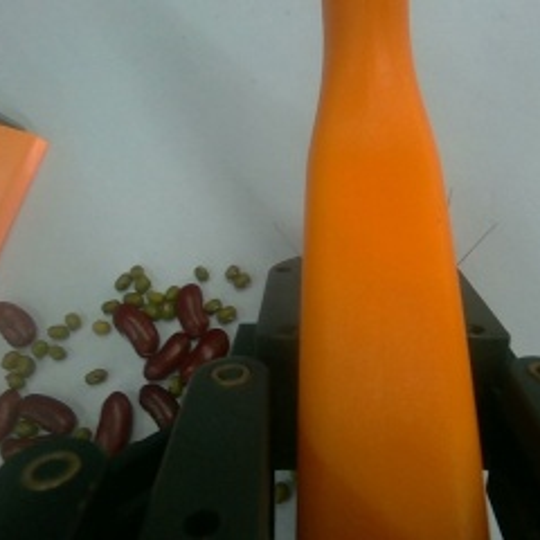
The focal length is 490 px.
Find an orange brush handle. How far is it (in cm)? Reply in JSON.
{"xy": [388, 433], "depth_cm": 6.5}
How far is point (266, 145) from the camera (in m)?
0.162
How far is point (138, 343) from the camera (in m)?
0.133
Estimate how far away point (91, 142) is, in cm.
16.2
